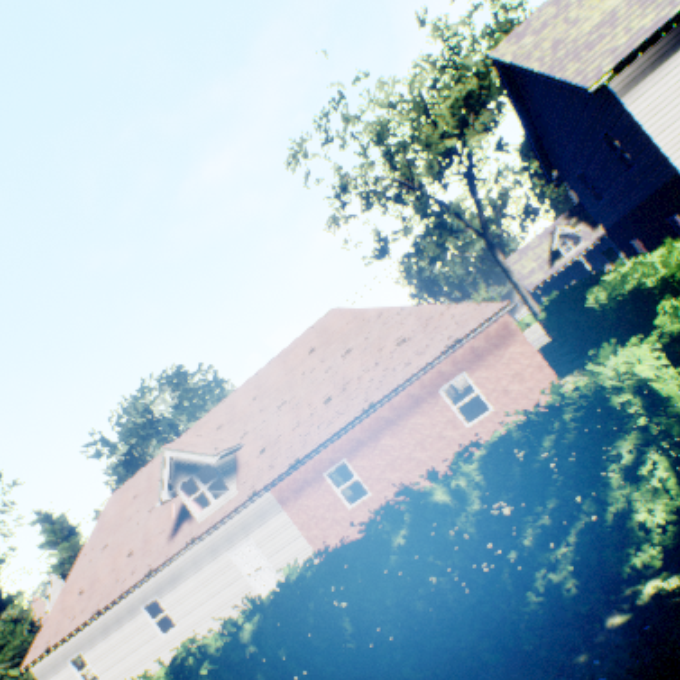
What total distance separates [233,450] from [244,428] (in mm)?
2069

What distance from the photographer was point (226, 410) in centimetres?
2587

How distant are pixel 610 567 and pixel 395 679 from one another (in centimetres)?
268

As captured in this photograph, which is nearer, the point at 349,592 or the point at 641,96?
the point at 349,592

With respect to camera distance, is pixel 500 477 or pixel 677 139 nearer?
pixel 500 477

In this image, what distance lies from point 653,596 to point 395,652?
109 inches

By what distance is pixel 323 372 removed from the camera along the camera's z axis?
22738 millimetres

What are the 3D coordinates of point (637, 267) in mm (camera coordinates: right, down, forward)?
(7437, -1635, 15742)

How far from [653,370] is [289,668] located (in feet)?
17.3

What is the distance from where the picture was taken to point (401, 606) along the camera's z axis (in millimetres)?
6384

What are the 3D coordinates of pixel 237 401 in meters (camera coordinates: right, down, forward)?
(-4.74, 2.94, 25.74)

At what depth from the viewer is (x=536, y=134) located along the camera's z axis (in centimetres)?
2682

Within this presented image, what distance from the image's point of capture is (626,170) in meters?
21.1

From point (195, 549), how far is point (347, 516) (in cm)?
638

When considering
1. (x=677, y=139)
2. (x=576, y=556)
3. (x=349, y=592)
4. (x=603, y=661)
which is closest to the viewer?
(x=603, y=661)

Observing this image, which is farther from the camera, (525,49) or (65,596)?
(65,596)

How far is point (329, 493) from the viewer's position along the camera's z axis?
20215mm

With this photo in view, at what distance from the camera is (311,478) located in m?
20.4

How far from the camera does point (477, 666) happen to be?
245 inches

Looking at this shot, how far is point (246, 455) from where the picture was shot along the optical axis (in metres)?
22.5

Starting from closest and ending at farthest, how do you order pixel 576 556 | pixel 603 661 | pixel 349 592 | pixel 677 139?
pixel 603 661 → pixel 576 556 → pixel 349 592 → pixel 677 139

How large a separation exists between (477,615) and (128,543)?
70.8 feet

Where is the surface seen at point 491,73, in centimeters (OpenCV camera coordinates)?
(745, -1309, 3240)
